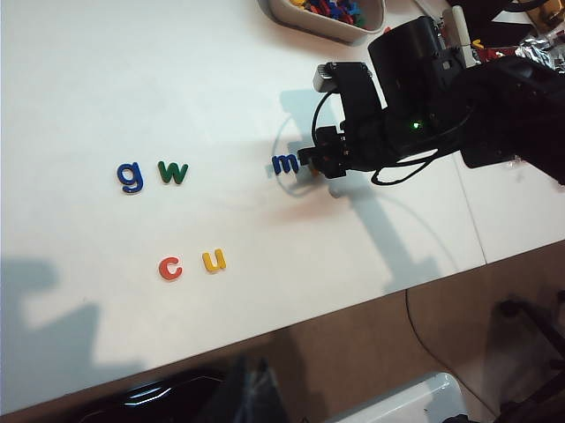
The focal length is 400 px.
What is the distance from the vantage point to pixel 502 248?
66.7 centimetres

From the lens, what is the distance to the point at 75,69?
43.7 centimetres

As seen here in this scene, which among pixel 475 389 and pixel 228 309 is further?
pixel 475 389

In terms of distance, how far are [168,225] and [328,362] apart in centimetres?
105.6

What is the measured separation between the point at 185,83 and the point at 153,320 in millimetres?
280

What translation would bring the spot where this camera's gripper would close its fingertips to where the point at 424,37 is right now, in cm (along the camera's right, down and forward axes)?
(12.2, -18.6, 24.5)

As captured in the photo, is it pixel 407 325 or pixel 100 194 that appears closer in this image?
pixel 100 194

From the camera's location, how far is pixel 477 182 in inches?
26.71

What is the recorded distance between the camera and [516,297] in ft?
5.93

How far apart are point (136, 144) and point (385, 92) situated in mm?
272

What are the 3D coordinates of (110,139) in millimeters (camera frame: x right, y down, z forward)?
(-194, -79, 436)

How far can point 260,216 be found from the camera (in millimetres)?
492

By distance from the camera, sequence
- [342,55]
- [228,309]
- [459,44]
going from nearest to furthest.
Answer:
[228,309]
[342,55]
[459,44]

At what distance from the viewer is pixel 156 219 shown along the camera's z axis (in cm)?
43.7

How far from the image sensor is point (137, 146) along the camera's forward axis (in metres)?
0.45

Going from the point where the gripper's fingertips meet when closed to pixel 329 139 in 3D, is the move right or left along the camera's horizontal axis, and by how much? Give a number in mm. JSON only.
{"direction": "right", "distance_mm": 53}

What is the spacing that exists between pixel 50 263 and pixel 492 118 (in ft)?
1.34

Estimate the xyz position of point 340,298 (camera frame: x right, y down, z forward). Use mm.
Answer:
(64, 110, 511)

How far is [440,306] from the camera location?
1605 mm

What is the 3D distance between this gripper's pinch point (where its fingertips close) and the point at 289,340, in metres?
1.26

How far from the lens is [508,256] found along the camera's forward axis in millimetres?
669

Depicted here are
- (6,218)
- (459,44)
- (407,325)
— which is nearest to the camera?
(6,218)

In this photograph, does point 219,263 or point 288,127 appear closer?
point 219,263

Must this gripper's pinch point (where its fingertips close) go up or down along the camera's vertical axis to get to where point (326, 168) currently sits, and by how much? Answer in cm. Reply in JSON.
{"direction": "up", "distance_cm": 8.7}

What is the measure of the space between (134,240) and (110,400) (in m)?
0.76

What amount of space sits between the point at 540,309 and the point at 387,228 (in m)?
1.69

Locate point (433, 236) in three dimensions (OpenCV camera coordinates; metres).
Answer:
(0.216, 0.036, 0.606)
